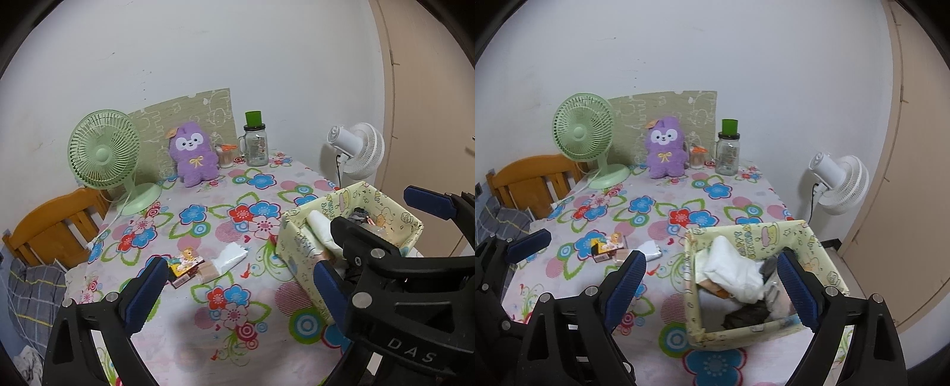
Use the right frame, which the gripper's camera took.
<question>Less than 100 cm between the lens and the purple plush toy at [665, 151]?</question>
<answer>yep</answer>
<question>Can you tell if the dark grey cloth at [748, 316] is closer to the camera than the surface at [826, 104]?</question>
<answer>yep</answer>
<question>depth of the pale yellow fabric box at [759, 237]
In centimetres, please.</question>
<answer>approx. 27.7 cm</answer>
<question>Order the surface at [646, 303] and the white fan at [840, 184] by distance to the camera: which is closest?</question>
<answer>the surface at [646, 303]</answer>
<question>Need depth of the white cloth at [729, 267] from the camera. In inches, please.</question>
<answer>approx. 8.3 in</answer>
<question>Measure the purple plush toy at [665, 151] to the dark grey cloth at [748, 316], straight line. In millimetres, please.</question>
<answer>approx. 525 mm</answer>
